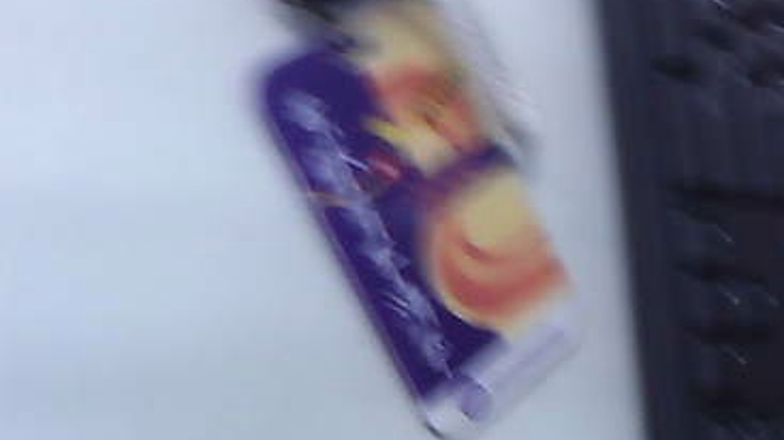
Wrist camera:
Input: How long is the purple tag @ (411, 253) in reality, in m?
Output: 0.107
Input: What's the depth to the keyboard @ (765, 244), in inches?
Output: 12.4
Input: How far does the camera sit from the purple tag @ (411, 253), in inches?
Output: 10.4
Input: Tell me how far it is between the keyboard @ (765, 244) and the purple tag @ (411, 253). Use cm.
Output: 12.7
